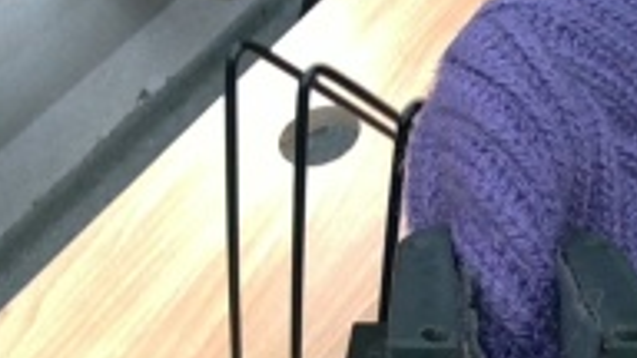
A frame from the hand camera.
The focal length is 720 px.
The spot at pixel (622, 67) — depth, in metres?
The depth is 0.099 metres.
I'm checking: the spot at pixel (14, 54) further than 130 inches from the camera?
no
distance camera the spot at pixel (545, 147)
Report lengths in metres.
I'd say 0.095 metres.
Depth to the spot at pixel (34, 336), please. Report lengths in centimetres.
39.3 centimetres from the camera.
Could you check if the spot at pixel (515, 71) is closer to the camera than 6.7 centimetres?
no
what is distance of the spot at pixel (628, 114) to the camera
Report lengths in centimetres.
9.9 centimetres.
